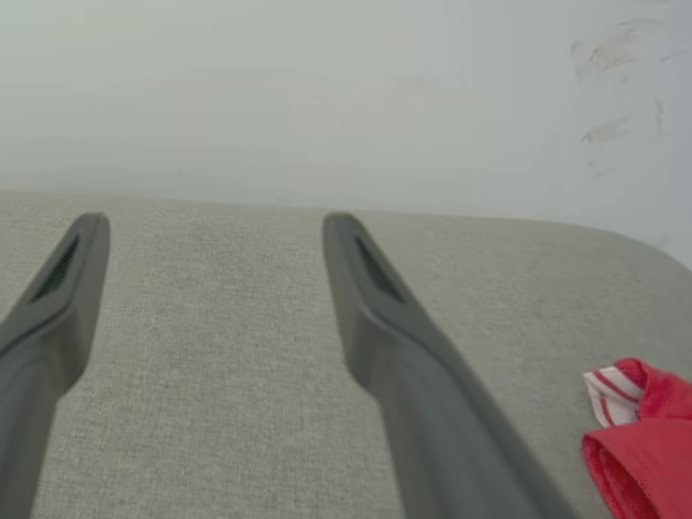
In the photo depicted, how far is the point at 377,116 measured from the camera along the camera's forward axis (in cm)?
63.4

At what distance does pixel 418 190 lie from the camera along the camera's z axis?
0.70m

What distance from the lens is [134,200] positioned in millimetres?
476

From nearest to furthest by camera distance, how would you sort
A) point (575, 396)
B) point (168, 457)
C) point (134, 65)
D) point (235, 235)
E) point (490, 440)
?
point (490, 440)
point (168, 457)
point (575, 396)
point (235, 235)
point (134, 65)

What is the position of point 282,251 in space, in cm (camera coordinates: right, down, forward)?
(-4.9, -0.7, 42.1)

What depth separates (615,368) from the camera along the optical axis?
1.072ft

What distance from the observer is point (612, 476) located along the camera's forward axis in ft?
0.95

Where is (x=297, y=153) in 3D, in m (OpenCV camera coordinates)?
(-0.057, -0.129, 0.649)

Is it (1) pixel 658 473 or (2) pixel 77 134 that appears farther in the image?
(2) pixel 77 134

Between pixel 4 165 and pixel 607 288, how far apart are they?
657 millimetres

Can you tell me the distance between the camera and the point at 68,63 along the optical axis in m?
0.55

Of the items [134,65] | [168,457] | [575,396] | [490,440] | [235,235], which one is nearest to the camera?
[490,440]

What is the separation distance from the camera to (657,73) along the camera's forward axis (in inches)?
25.21

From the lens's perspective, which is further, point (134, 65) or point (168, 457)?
point (134, 65)

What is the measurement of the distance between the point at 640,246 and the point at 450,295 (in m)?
0.23

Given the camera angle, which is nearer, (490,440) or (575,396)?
(490,440)

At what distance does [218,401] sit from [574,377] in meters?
0.21

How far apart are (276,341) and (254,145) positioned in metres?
0.36

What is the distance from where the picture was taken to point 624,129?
675 mm

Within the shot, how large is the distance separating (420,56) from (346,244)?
0.55 m

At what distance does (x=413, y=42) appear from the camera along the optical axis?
0.59m

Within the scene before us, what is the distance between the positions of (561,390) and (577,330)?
2.51 inches

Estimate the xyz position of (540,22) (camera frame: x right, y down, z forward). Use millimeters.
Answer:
(200, -248, 595)
